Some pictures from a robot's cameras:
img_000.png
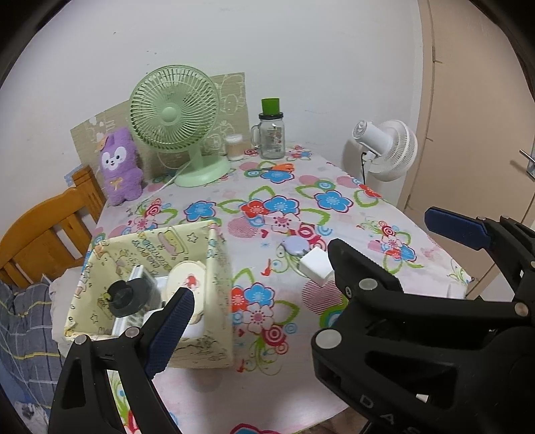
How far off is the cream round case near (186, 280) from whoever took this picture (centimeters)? ~23.8 cm
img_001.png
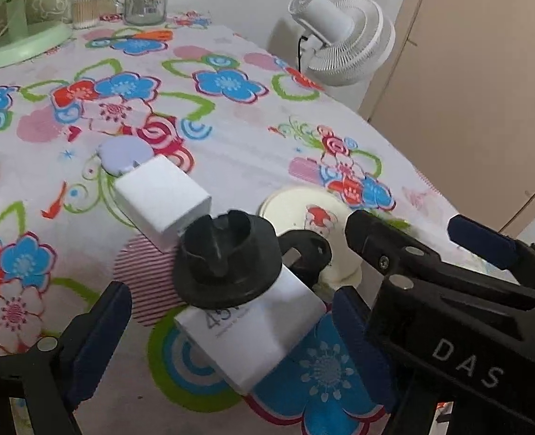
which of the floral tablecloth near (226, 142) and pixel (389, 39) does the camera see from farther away Pixel (389, 39)
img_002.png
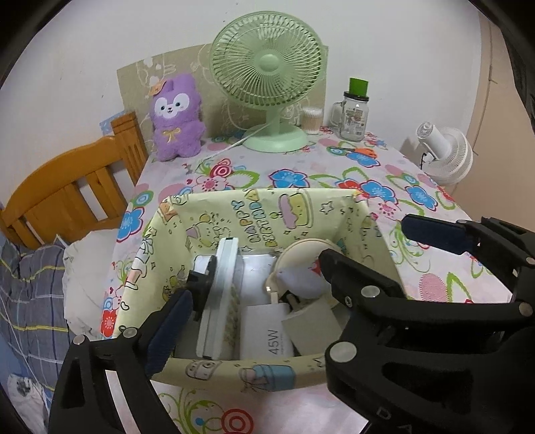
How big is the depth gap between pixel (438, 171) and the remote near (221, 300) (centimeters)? ~43.8 cm
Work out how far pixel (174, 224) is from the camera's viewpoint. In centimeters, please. ~18.8 cm
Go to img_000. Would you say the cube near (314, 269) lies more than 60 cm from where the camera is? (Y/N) N
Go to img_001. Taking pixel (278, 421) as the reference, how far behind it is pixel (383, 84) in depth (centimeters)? ~98.1 cm
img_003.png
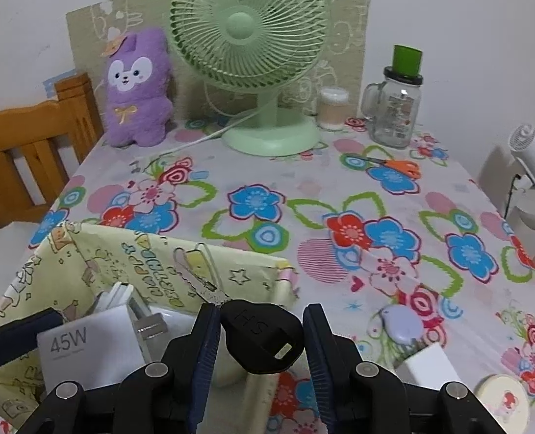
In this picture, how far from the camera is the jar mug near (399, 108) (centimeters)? ~46.3 cm
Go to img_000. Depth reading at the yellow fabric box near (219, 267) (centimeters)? ~21.0 cm
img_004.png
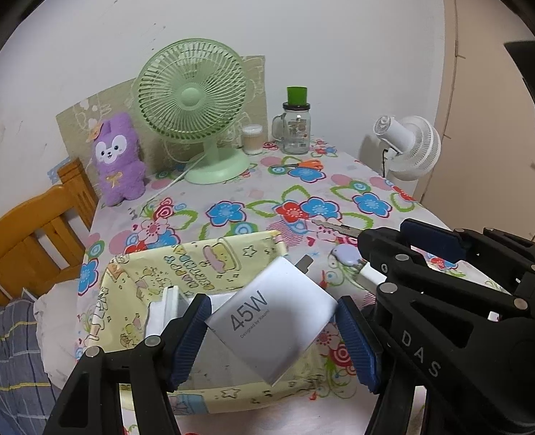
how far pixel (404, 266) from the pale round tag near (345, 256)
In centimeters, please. ~23.1 cm
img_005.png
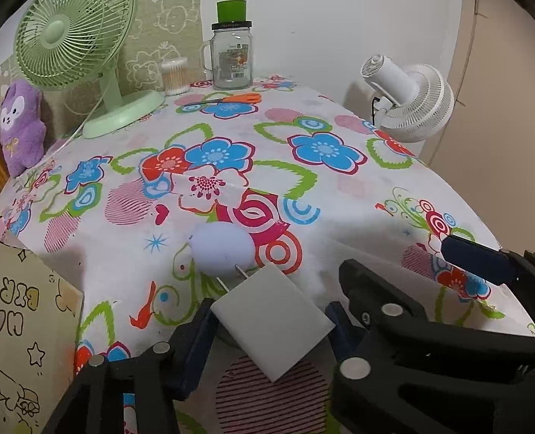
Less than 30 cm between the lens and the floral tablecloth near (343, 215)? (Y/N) Y
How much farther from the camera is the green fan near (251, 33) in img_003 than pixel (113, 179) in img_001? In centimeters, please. 13.5 cm
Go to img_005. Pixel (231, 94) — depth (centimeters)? ~36.4 cm
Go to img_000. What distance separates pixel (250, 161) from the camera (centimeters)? ~61.9 cm
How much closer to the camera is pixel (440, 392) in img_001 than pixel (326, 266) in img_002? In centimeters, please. 4.8 cm
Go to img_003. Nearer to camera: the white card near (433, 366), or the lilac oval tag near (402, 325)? The white card
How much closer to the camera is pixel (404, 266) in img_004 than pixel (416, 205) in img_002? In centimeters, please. 24.0 cm
